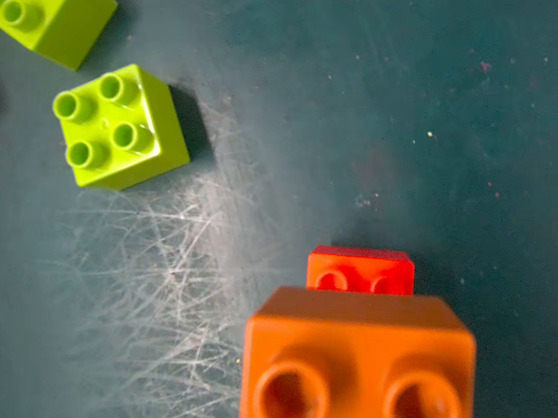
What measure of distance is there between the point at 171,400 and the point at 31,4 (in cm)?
14.8

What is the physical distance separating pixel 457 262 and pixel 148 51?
14.7cm

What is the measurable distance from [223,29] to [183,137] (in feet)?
0.148

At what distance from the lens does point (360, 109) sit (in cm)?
13.5

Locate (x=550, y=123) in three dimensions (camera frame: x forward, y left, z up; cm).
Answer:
(11.8, -10.1, 3.0)

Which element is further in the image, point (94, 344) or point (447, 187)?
point (94, 344)

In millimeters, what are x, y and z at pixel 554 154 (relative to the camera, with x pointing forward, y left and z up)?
(117, -102, 19)

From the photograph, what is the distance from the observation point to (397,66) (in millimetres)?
133

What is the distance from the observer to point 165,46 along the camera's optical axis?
15.6cm

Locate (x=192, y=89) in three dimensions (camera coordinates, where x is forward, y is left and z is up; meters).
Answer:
(0.152, 0.034, 0.046)

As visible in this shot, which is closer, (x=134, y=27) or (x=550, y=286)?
(x=550, y=286)

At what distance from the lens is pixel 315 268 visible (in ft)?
0.355

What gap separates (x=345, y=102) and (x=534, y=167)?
74 millimetres

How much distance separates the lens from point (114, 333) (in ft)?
0.506

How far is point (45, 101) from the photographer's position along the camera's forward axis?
16.7 centimetres

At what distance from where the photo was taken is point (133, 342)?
0.499ft

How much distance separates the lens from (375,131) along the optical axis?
0.133m

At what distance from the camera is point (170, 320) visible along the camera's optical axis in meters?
0.149

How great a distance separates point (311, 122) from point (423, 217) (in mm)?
55

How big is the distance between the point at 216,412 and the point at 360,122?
0.117 m

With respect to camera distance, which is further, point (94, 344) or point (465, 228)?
point (94, 344)
